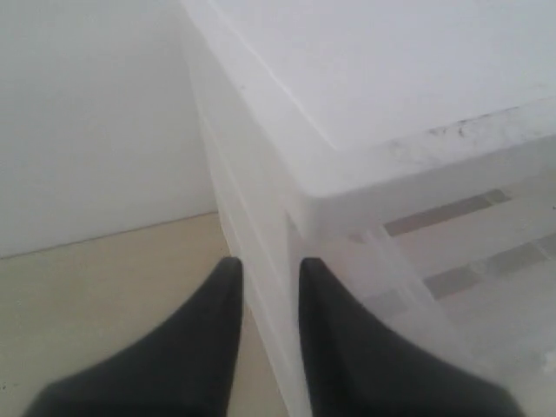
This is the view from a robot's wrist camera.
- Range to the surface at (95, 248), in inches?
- Its depth is about 17.7 in.
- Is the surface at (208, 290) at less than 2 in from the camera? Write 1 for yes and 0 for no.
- 0
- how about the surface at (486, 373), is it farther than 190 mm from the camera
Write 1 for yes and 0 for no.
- 1
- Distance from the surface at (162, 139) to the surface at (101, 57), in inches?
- Somewhere around 3.5 in.
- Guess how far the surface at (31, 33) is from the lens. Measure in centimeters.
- Approximately 32.2 cm.
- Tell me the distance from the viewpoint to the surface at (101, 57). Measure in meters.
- Looks like 0.345 m.
